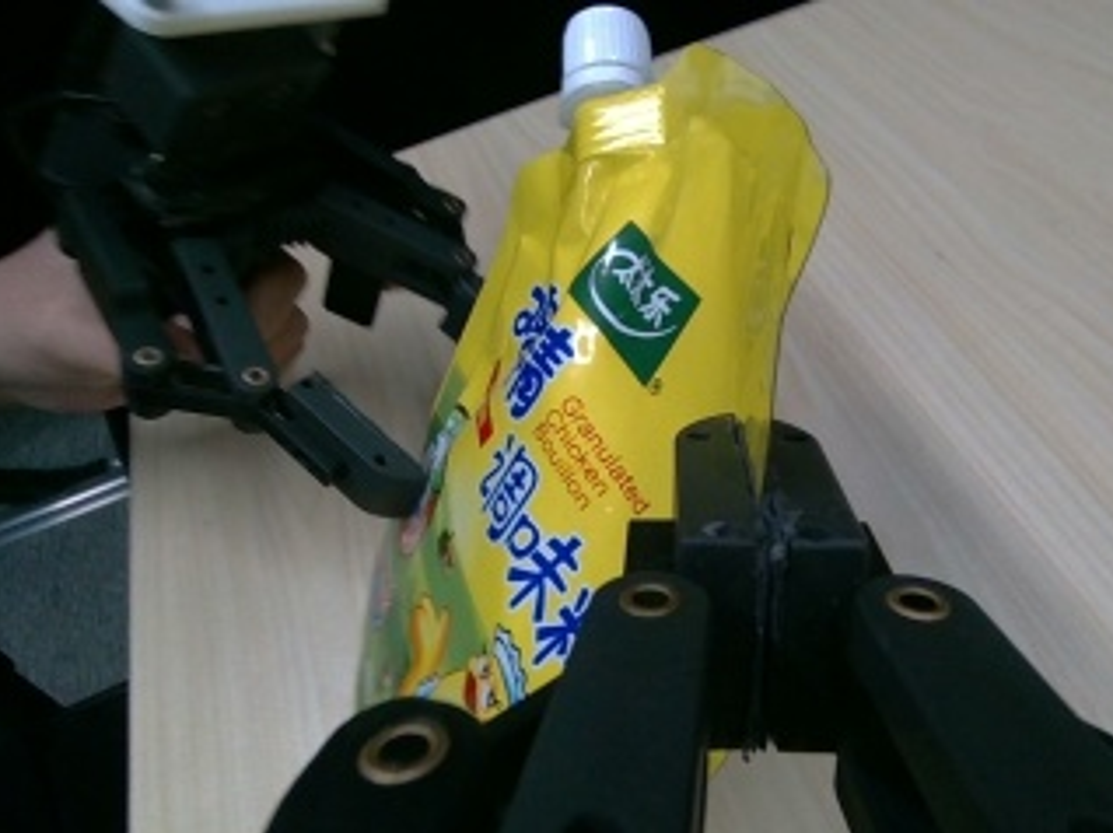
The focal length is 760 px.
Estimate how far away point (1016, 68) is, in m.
0.395
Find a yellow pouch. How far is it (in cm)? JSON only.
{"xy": [617, 348], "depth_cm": 11.2}
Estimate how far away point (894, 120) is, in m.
0.383
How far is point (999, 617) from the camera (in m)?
0.232
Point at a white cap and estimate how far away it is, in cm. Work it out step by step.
Location: (607, 40)
Opposite edges: (565, 66), (649, 66)
Apparent size = 649 - 565 = 84 px
Physical size: about 1.8 cm
Depth = focal length * physical size / apparent size = 760 * 1.8 / 84 = 16.3 cm
